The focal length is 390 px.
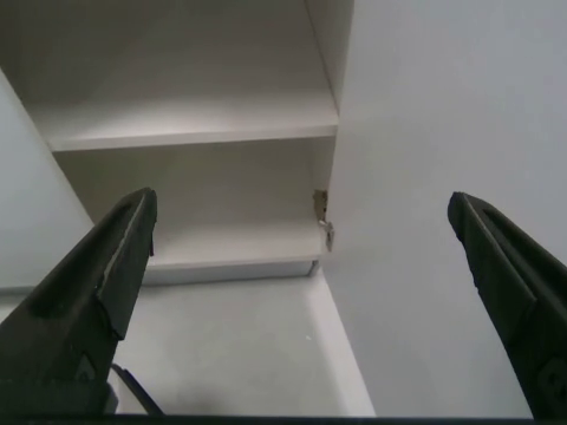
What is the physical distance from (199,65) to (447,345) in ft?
1.65

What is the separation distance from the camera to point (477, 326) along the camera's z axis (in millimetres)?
291

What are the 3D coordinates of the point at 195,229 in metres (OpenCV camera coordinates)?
(-0.166, 0.031, 0.723)

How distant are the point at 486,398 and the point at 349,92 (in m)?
0.32

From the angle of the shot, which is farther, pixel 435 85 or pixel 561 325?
pixel 435 85

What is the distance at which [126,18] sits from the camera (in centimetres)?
67.3

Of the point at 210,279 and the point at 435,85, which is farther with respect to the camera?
the point at 210,279

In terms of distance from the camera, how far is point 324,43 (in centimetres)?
55.4

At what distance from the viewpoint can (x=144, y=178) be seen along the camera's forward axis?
781 mm

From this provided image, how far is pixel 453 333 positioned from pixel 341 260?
0.832 ft

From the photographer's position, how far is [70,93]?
1.767ft

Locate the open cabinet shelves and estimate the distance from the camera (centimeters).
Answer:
[196, 130], 48.7 centimeters

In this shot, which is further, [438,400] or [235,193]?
[235,193]

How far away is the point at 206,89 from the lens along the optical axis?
547 mm

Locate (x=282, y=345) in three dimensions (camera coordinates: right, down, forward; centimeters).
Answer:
(-0.2, 24.3, 71.2)

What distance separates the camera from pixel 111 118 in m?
0.50

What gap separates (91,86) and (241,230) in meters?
0.34

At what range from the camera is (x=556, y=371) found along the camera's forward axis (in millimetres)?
78
